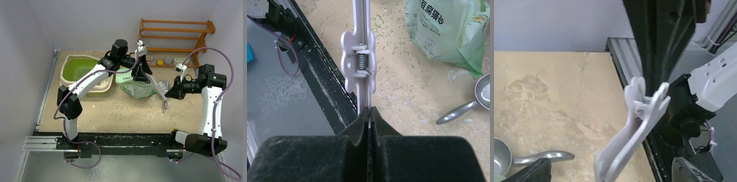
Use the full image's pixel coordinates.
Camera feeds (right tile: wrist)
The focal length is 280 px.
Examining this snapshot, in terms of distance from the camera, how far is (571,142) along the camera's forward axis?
51.2 centimetres

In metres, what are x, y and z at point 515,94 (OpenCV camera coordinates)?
(-0.192, 0.008, 0.548)

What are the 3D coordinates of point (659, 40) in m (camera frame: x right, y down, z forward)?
(0.033, -0.038, 0.216)

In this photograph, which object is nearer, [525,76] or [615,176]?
[615,176]

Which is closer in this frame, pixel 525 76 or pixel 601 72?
pixel 525 76

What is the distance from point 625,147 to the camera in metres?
0.154

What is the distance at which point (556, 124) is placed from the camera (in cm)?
52.8

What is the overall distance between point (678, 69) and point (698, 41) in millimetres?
160

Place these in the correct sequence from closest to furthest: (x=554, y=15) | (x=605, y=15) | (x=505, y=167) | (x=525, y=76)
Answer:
(x=505, y=167)
(x=525, y=76)
(x=554, y=15)
(x=605, y=15)

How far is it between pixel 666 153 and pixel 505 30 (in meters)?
0.423

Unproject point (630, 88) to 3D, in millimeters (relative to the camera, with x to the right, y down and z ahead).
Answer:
(10, -1, 182)

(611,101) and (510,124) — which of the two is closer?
(510,124)

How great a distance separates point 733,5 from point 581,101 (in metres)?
0.466

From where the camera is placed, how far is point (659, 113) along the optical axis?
19.5 centimetres

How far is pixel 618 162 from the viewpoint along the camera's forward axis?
0.143m

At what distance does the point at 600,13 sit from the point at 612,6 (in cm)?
3.0

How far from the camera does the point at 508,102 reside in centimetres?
53.3

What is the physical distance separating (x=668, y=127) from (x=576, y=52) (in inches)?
11.48

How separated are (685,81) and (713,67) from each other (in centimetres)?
5.8

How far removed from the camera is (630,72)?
0.667 metres

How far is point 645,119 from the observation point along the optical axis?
0.577 ft

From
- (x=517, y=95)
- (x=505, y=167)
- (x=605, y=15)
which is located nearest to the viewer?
(x=505, y=167)

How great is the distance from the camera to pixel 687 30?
9.87 inches
